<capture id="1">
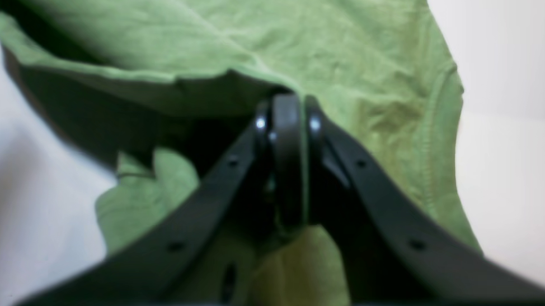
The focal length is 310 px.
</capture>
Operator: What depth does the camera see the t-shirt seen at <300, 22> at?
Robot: 21.6 centimetres
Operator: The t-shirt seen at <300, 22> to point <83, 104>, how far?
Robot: 14.6 centimetres
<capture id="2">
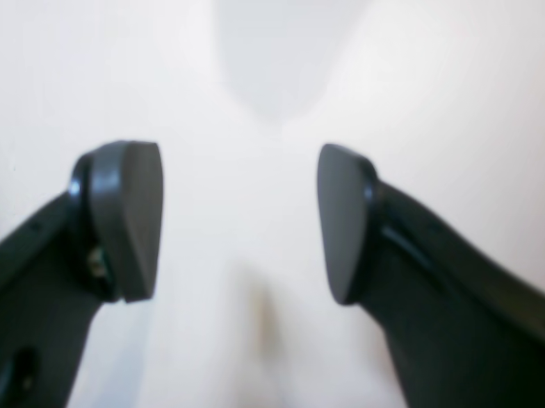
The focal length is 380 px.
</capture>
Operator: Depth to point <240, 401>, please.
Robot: 20.6 centimetres
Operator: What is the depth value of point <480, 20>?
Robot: 28.9 centimetres
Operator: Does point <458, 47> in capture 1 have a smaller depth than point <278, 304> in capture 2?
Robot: nope
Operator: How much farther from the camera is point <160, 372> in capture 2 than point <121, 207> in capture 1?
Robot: 2.4 centimetres
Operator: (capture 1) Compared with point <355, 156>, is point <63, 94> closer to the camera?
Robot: nope
